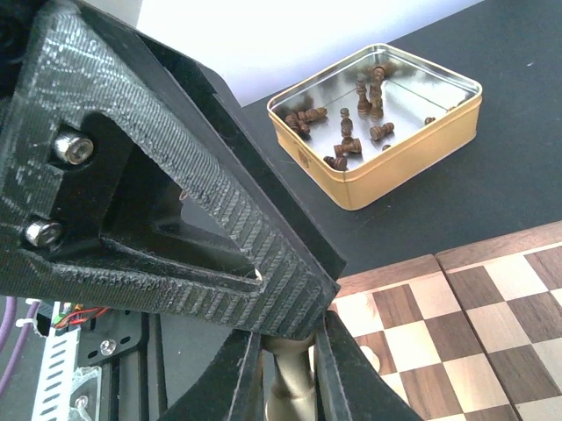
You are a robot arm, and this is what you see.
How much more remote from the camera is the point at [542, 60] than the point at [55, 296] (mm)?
347 mm

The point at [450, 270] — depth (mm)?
266 mm

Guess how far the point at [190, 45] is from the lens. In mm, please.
539 mm

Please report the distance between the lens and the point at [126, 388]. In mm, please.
308 mm

